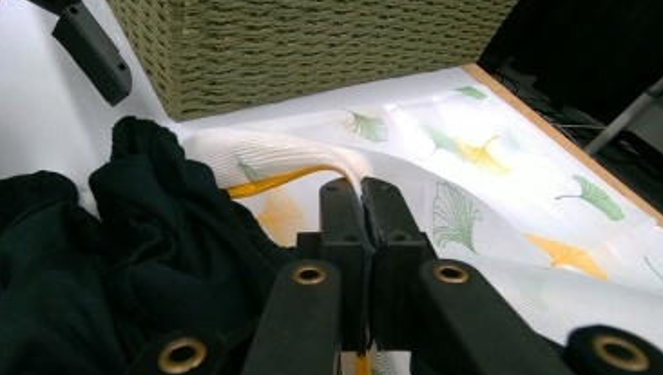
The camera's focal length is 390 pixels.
farther one between pixel (19, 140) and pixel (654, 86) - pixel (654, 86)
3D dist pixel (560, 160) to pixel (645, 227) - 92mm
pixel (645, 227) distance to camera - 364mm
spatial distance pixel (328, 276) to pixel (19, 140) - 265mm
pixel (560, 160) camera depth - 396mm
